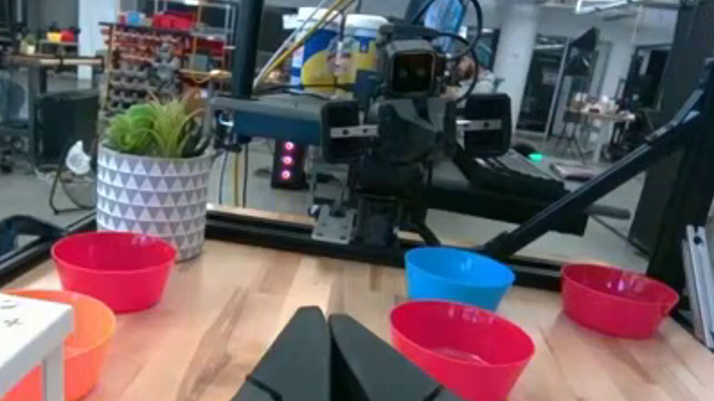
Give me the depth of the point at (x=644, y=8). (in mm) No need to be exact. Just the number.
4630
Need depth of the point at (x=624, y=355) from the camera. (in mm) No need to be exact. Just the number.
714
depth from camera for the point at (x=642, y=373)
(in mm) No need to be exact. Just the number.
676
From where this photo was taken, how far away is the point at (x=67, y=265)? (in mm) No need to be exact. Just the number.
568
